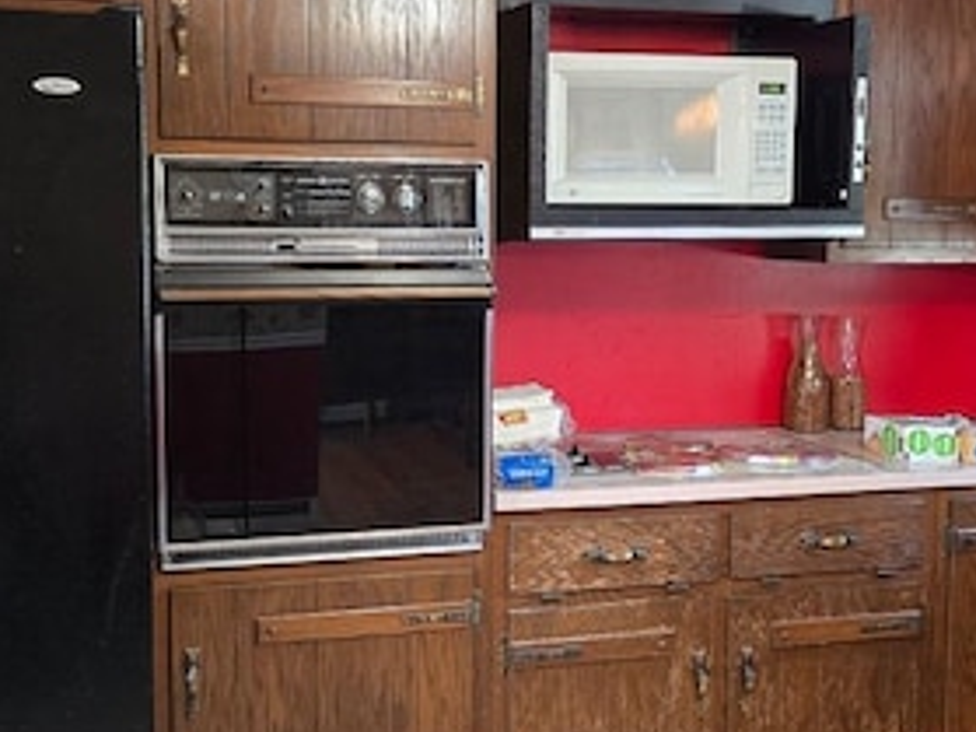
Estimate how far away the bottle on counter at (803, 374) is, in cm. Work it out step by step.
Edges: (809, 314), (806, 434)
Physical size ≈ 28.9 cm
Size in the image = √((809 - 806)² + (434 - 314)²) = 120 px
Focal length ≈ 1450 px
Depth = focal length × physical size / size in the image = 1450 × 28.9 / 120 = 349.2 cm
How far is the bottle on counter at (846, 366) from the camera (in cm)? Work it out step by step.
Edges: (848, 314), (848, 432)
Physical size ≈ 28.4 cm
Size in the image = 432 - 314 = 118 px
Depth = focal length × physical size / size in the image = 1450 × 28.4 / 118 = 349.0 cm
